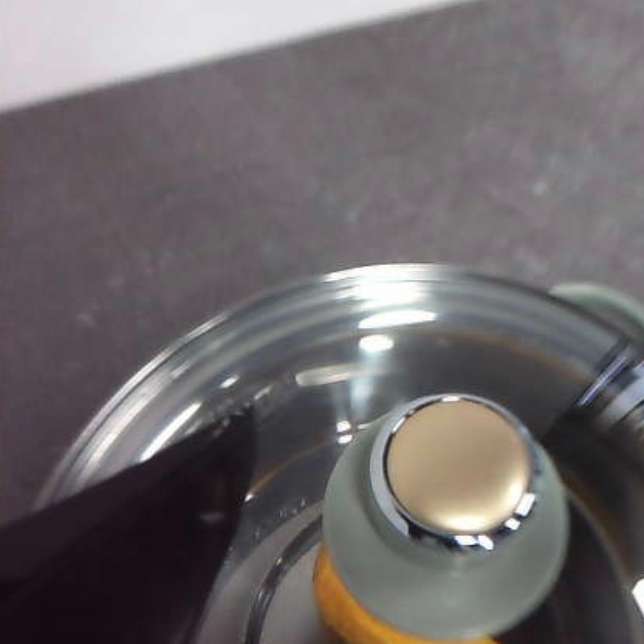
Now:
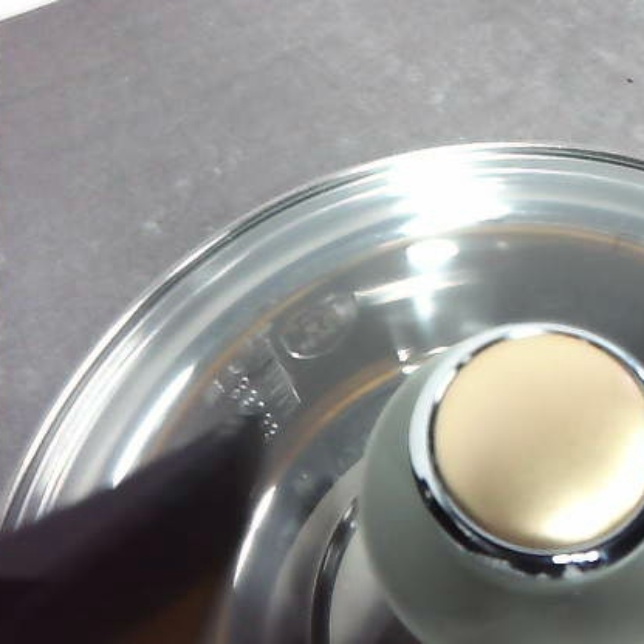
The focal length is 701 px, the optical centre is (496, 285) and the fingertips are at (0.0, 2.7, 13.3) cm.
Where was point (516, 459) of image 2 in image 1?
[440, 478]
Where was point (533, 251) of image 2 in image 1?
[441, 348]
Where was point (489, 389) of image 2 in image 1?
[425, 433]
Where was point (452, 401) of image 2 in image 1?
[399, 442]
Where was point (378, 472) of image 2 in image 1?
[340, 495]
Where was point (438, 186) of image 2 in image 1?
[370, 298]
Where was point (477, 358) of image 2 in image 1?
[418, 412]
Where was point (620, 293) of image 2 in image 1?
[505, 381]
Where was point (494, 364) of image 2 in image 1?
[428, 417]
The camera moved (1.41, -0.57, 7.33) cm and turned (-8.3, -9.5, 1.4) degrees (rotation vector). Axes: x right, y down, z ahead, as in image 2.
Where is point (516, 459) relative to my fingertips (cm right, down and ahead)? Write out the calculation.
In image 1: (440, 478)
Lens distortion: small
Without the rotation = (440, 478) rotated by (8.3, 9.5, -1.4) degrees = (560, 372)
Disparity in y = 372 - 459 = -87 px
Pixels from centre = 372 - 285 = 87 px
Depth = (focal length * move down - pixels from centre * move ahead) / disparity = (701 * (-0.57) - 87 * 7.33) / (-87) = (-399.57 - 637.71) / (-87) = -1037.28 / (-87) = 11.9 cm
Right of the camera = (x - centre x) * depth / focal length = (516 - 496) * 11.9 / 701 = 0.3 cm
Down from the camera = (y - centre y) * depth / focal length = (459 - 285) * 11.9 / 701 = 3.0 cm
Offset = (right, down, depth) - fingertips = (0.3, 3.0, 11.9) - (0.0, 2.7, 13.3) = (0.3, 0.3, -1.4) cm
Would closing now pinch that exact spot? yes
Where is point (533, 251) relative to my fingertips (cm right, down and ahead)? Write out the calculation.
In image 1: (441, 348)
Lens distortion: small
Without the rotation = (441, 348) rotated by (8.3, 9.5, -1.4) degrees = (558, 246)
Disparity in x = 558 - 533 = 25 px
Pixels from centre = 558 - 496 = 62 px
Depth = (focal length * move right - pixels from centre * move ahead) / disparity = (701 * 1.41 - 62 * 7.33) / 25 = (988.41 - 454.46) / 25 = 533.95 / 25 = 21.4 cm
Right of the camera = (x - centre x) * depth / focal length = (533 - 496) * 21.4 / 701 = 1.1 cm
Down from the camera = (y - centre y) * depth / focal length = (251 - 285) * 21.4 / 701 = -1.0 cm
Offset = (right, down, depth) - fingertips = (1.1, -1.0, 21.4) - (0.0, 2.7, 13.3) = (1.1, -3.7, 8.1) cm
Would closing now pinch that exact spot? no
